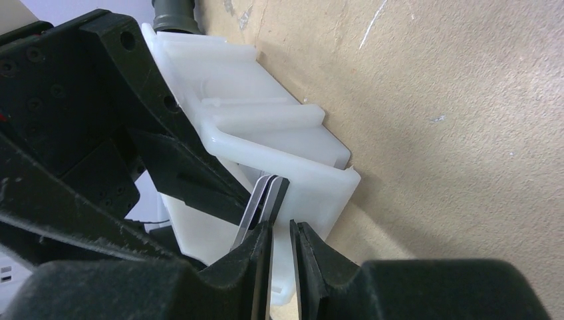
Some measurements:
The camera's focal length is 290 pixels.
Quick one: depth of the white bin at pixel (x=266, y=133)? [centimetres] It's 14.5 cm away.
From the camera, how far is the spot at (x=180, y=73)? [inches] Approximately 6.3 in.
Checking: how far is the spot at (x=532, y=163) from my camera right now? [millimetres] I'd estimate 95 mm.
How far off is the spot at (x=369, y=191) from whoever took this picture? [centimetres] That's 15.6 cm.
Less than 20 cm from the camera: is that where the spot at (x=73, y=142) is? Yes
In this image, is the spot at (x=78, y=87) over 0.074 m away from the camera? Yes
